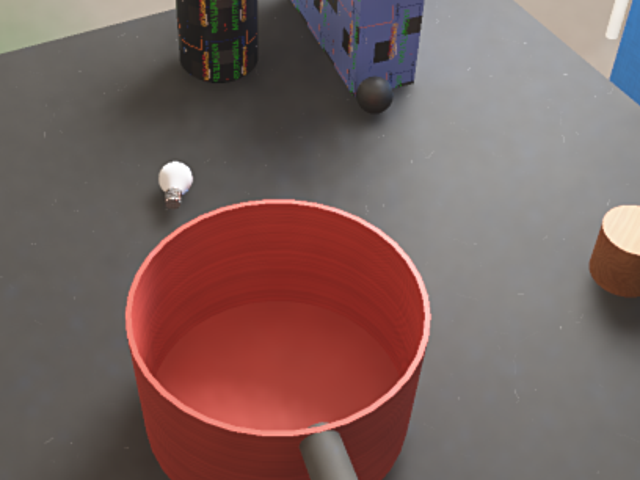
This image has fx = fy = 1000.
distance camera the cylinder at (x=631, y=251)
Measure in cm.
67 centimetres.

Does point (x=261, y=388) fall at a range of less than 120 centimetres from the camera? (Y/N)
Y.

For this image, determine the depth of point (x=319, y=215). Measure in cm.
62 centimetres.

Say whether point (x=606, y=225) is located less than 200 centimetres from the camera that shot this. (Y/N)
Y.

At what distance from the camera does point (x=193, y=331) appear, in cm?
66 centimetres.

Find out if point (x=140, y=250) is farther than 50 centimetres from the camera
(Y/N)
Y.

